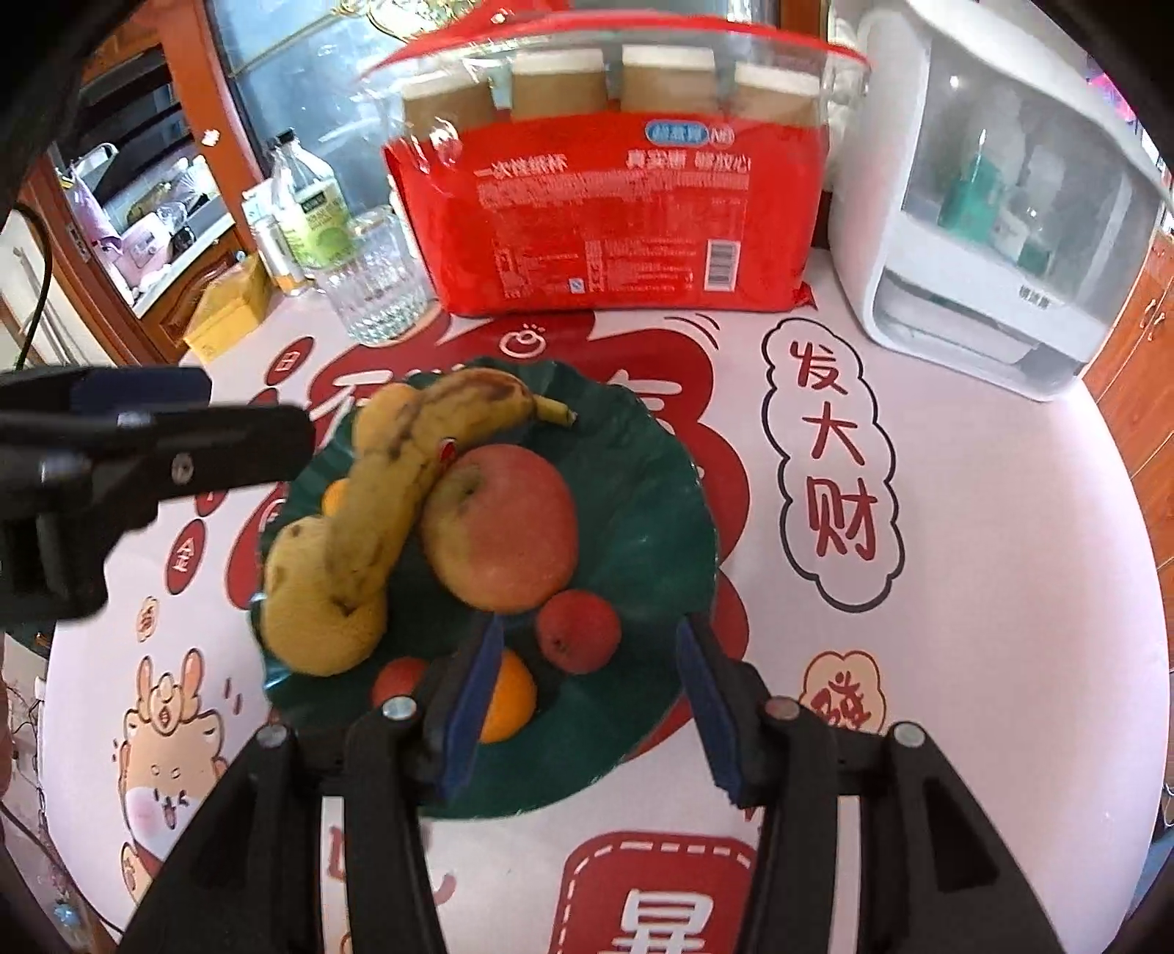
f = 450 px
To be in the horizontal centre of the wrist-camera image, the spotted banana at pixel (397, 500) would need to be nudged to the right.
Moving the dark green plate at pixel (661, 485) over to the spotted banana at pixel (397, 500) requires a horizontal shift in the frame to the left.
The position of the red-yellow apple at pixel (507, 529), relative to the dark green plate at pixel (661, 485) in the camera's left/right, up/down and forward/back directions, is 6.3cm left, 1.8cm down and 4.7cm back.
